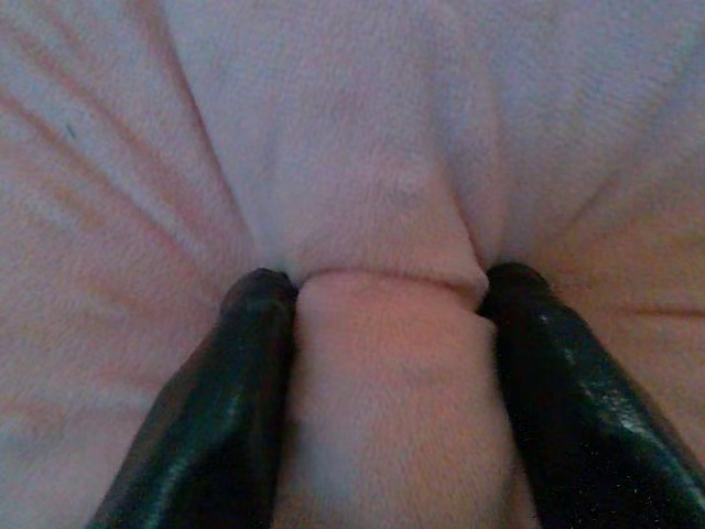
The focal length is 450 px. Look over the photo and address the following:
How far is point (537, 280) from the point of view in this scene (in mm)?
82

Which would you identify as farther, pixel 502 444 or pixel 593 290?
pixel 593 290

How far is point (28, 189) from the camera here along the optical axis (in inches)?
3.32

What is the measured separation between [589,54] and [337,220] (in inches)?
1.92

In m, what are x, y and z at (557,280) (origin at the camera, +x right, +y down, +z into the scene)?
(0.044, 0.004, 0.096)

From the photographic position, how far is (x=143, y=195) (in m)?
0.087

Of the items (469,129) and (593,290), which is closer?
(469,129)

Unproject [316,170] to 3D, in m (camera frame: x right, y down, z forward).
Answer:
(-0.006, -0.015, 0.074)

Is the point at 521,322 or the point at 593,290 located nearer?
the point at 521,322

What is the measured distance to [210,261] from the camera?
0.093 m

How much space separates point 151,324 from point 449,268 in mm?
60

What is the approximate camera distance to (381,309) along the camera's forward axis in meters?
0.073

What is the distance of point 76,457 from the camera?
8.6 cm

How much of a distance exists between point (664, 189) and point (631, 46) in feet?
0.090

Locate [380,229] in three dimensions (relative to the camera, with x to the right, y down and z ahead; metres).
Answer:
(0.005, -0.005, 0.074)

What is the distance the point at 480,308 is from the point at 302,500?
46 mm

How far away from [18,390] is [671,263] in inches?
4.98

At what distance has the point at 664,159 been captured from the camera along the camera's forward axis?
0.079m

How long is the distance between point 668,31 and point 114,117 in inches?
3.77

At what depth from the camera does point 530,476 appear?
71 millimetres

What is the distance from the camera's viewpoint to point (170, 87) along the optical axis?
83 mm
